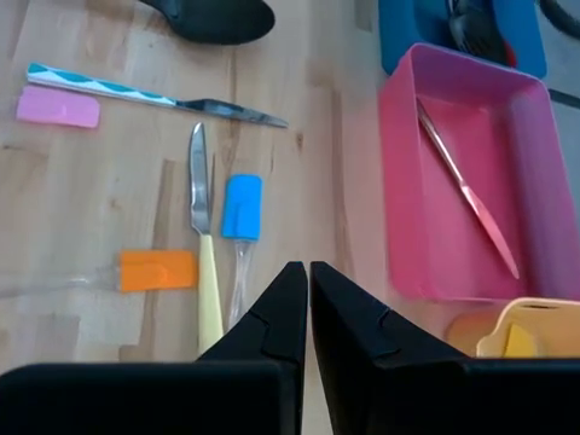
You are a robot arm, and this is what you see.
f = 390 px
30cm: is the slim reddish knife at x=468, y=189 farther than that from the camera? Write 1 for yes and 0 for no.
1
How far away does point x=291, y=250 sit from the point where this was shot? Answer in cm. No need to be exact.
36cm.
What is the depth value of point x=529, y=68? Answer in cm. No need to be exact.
47cm.
